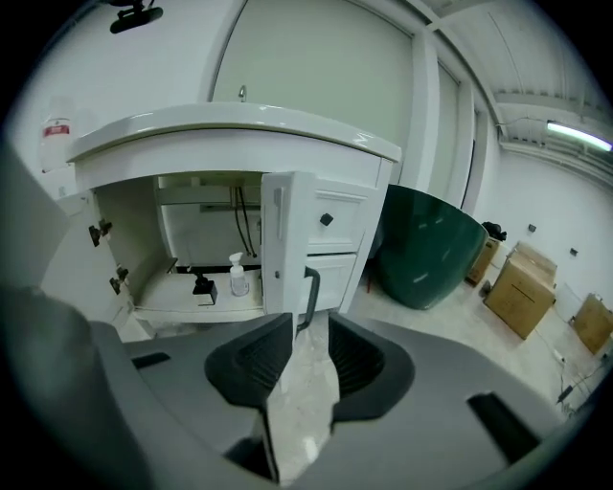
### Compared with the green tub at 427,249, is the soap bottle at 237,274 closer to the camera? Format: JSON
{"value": true}

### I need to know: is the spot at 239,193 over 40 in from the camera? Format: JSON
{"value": false}

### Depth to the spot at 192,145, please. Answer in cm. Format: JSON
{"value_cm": 22.0}

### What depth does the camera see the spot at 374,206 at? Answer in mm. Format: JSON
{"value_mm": 419}

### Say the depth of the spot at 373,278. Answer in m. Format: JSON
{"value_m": 1.084}

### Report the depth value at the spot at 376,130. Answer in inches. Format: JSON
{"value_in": 34.9}

